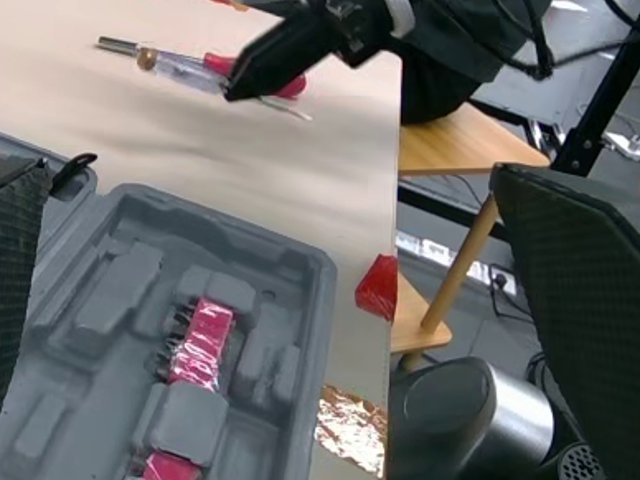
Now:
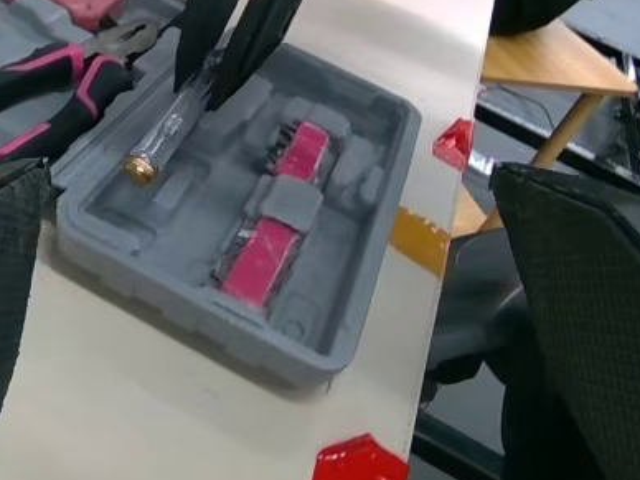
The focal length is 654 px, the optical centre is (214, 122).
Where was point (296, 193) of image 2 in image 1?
[194, 409]
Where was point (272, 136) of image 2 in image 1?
[167, 321]
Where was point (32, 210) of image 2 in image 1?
on the gripper
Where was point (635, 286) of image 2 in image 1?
on the gripper
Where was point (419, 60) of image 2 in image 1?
[330, 187]
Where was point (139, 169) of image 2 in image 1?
out of view
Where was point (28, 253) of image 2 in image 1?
on the gripper
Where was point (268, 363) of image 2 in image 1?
out of view
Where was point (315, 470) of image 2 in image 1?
out of view
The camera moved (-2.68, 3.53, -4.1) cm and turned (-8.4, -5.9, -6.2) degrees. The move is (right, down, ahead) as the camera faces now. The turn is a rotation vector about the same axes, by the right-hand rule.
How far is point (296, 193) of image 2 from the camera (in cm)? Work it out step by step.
Match in image 1: (194, 409)
Lens distortion: small
With the camera's turn undone = (194, 409) rotated by (8.4, 5.9, 6.2) degrees = (236, 301)
Shift in y = 301 - 193 = 108 px
Pixels from centre = 301 - 122 = 179 px
Depth = (focal length * move down - pixels from centre * move ahead) / shift = (654 * 3.53 - 179 * (-4.1)) / 108 = (2308.62 - (-733.9)) / 108 = 3042.52 / 108 = 28.2 cm
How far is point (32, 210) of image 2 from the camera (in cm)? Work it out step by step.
Match in image 1: it moves with the camera, so can't triangulate
Depth by eye ~ 9.6 cm
